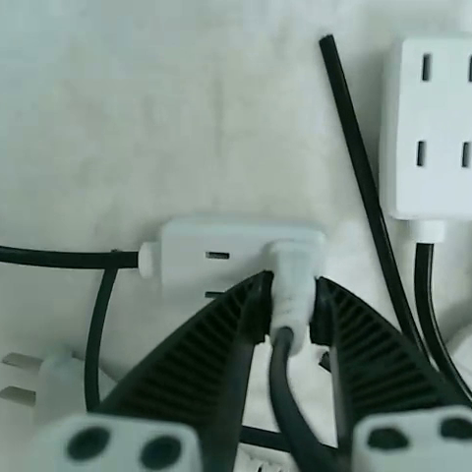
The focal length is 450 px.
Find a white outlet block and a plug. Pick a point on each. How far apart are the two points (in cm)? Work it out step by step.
White outlet block: pixel (202, 255), depth ≈ 14.4 cm
Plug: pixel (438, 137), depth ≈ 11.7 cm
Offset in the image plane ≈ 7.5 cm
Depth offset = 14.4 − 11.7 = 2.7 cm
Straight-line distance = √(offset in the image plane² + depth offset²) = √(7.5² + 2.7²) = 8.0 cm
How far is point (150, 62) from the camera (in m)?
0.14
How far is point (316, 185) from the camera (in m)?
0.14
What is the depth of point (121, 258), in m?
0.15
